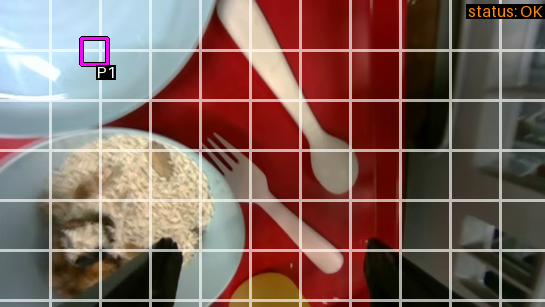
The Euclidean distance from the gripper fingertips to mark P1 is 13.1 cm.
